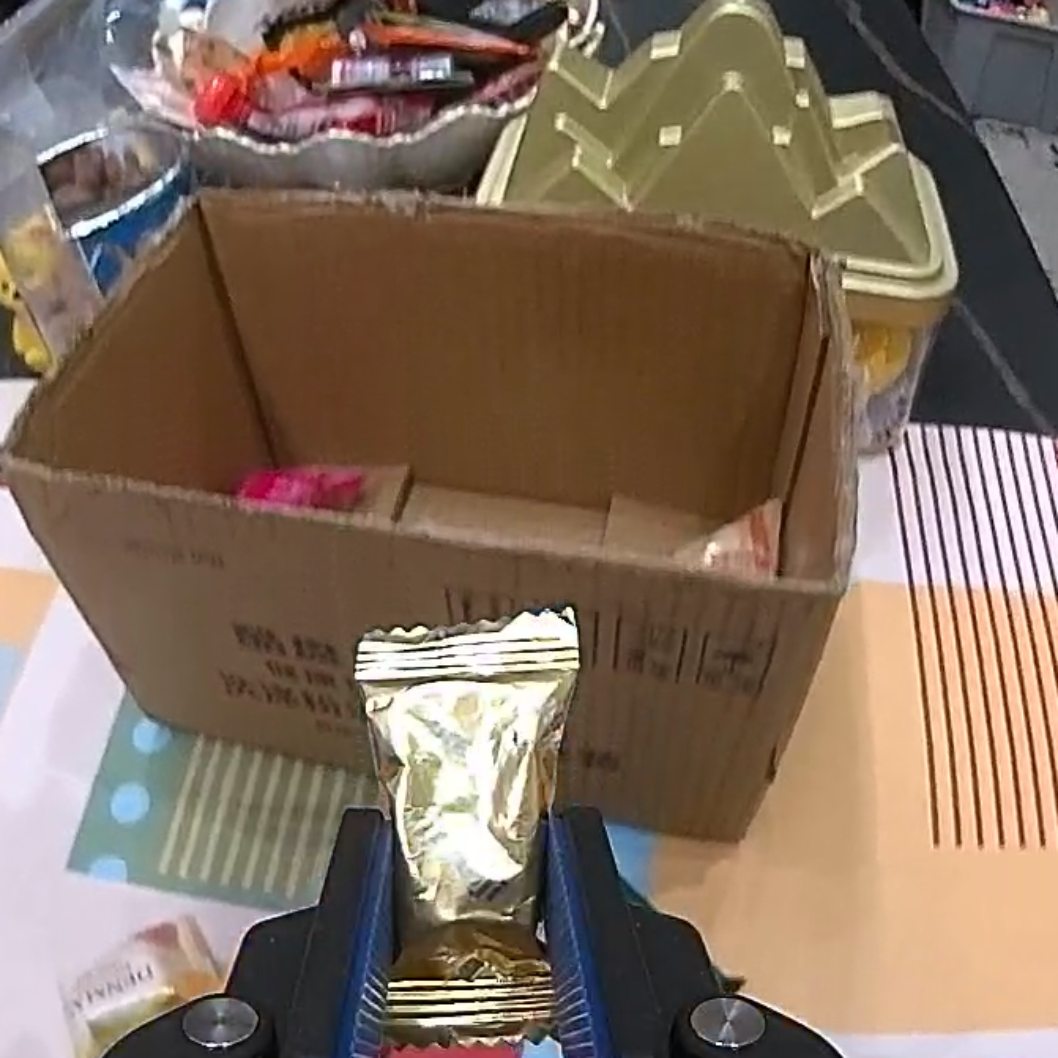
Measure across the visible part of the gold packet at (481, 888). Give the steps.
Physical size ≈ 5.4 cm
Edges: (464, 625), (492, 1045)
Apparent size = sqrt((492 - 464)^2 + (1045 - 625)^2) = 421 px
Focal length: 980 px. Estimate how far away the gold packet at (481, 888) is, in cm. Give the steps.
Distance = focal length * physical size / apparent size = 980 * 5.4 / 421 = 12.6 cm
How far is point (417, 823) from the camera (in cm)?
11.4
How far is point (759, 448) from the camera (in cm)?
36.5
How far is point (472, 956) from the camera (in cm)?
11.0
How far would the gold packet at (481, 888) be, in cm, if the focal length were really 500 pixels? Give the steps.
Distance = focal length * physical size / apparent size = 500 * 5.4 / 421 = 6.4 cm
